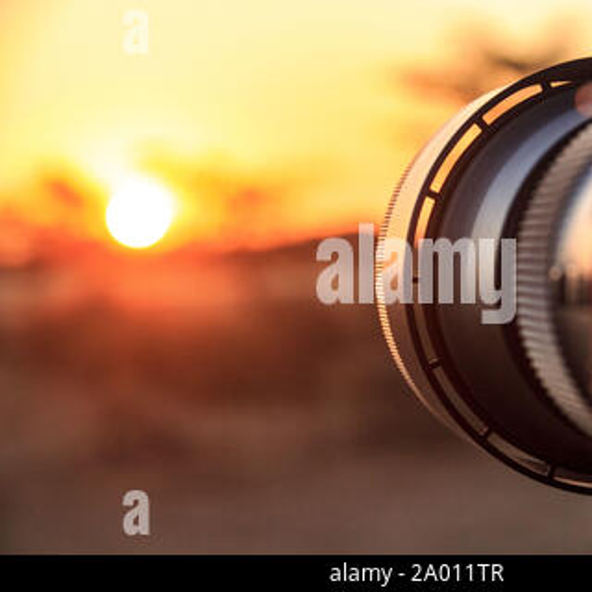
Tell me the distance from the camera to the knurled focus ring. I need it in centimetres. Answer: About 31.6 cm.
